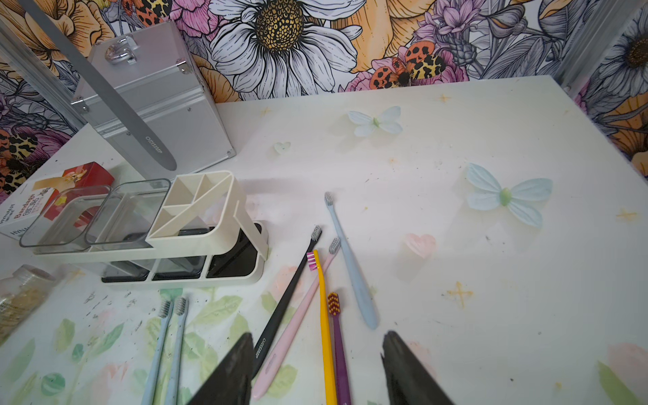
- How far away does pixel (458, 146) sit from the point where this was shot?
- 15.0 inches.
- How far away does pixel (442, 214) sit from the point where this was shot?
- 12.4 inches.
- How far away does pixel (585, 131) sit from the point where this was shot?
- 14.2 inches.
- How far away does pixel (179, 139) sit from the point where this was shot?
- 15.0 inches.
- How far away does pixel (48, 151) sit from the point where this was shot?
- 23.9 inches.
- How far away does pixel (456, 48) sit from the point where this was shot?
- 18.0 inches.
